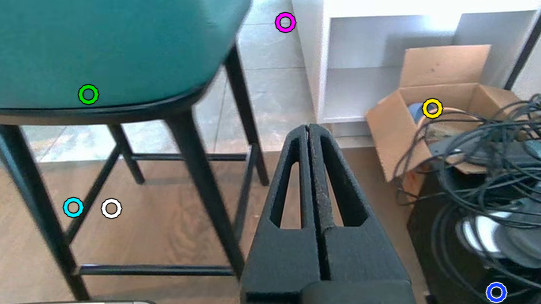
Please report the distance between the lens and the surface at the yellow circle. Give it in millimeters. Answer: 912
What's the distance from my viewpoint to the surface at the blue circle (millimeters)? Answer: 495
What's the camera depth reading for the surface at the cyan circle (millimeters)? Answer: 960
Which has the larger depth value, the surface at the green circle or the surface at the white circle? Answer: surface at the white circle
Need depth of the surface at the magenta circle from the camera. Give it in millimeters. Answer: 1956
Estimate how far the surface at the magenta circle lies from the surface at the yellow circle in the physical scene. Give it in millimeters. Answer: 1308
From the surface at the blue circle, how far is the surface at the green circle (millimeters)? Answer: 650
